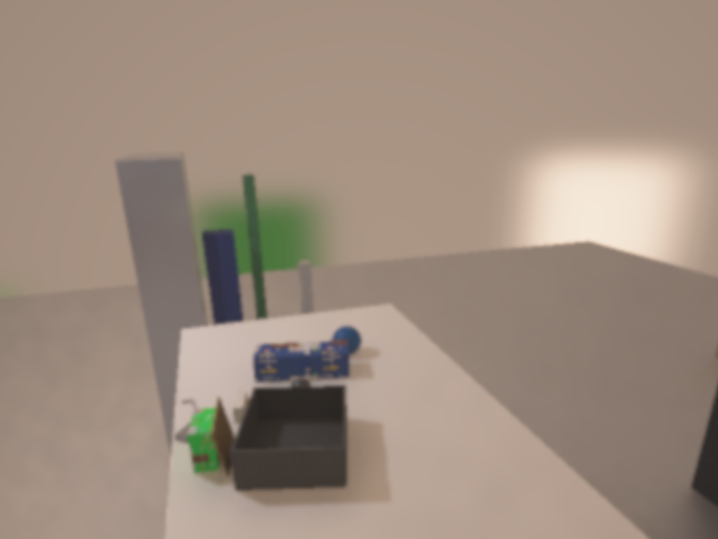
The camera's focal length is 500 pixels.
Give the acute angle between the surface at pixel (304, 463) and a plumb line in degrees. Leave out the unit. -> 0
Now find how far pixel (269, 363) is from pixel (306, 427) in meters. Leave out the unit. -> 0.197
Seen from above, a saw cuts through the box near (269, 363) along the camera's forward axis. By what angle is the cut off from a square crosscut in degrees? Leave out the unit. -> 4
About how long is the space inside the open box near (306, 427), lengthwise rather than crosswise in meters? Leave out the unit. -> 0.172
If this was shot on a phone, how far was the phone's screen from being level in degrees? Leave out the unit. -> 75
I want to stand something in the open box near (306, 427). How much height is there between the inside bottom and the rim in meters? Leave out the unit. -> 0.062
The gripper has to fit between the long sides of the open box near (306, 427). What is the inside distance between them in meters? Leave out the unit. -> 0.150
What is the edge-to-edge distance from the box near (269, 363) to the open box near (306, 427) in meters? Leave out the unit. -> 0.141
